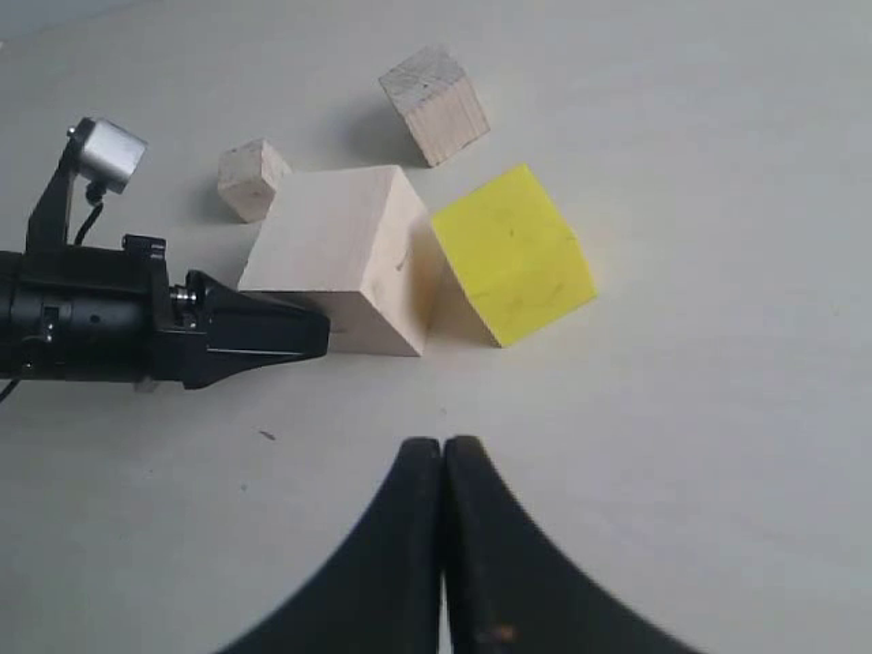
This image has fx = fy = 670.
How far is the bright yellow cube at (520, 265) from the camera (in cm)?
36.6
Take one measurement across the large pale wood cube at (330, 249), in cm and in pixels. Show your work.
True size ≈ 10.9 cm
Endpoints: (260, 233), (441, 276)
Size in the image = √((441 − 260)² + (276 − 233)²) = 186 px
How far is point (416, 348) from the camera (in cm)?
39.5
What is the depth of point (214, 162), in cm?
57.9
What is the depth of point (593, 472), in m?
0.327
